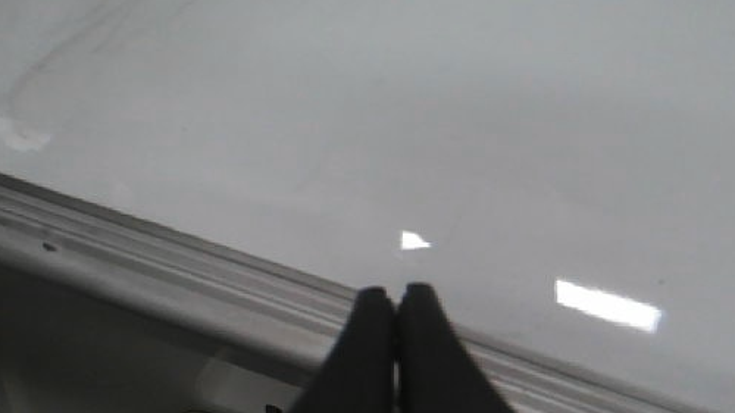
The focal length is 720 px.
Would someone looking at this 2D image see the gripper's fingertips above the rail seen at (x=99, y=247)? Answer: No.
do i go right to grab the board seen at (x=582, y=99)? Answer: Yes.
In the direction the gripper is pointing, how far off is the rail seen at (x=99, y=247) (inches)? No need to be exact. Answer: 2 in.
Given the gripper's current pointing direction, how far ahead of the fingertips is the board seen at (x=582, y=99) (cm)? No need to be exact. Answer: 6 cm.
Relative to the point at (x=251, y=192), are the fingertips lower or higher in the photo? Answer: Lower.
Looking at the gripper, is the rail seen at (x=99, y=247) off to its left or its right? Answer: Left.
